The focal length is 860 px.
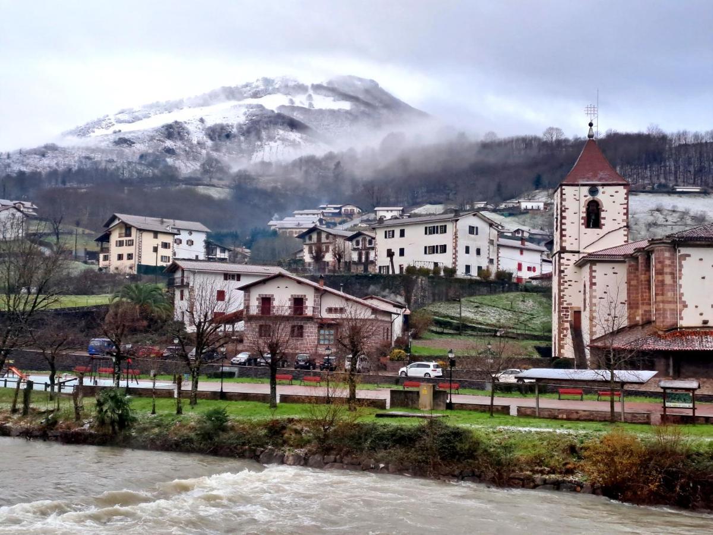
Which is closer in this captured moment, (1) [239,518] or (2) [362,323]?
(1) [239,518]

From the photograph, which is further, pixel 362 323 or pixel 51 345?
pixel 362 323

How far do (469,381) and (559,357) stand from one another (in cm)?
1407

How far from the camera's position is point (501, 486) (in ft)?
88.3

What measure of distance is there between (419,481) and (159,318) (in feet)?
117

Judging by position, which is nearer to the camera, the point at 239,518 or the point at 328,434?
the point at 239,518

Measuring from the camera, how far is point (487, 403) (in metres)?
35.1

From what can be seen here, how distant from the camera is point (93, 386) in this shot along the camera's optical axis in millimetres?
38719

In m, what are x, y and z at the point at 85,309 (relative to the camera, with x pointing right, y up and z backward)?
(-19.43, -3.01, -61.72)

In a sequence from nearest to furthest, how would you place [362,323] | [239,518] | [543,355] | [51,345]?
[239,518]
[51,345]
[362,323]
[543,355]

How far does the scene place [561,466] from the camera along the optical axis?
2700 centimetres

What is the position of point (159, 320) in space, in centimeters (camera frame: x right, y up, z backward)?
(-1365, -364, -5956)

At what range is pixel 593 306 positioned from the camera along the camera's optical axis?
51.0 meters

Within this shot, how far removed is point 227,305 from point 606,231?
2672 centimetres

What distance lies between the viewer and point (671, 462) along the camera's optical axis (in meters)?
25.8

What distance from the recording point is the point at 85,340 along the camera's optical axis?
184ft

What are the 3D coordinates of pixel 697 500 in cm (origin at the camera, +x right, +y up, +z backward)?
(1000, -683, -2517)

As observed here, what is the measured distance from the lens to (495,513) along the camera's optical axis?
23703mm

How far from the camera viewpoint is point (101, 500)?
23.5m

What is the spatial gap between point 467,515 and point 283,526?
5134 mm

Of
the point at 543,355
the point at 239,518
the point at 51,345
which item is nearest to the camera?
the point at 239,518

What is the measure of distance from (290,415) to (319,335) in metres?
21.0

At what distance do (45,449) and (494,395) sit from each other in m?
19.6
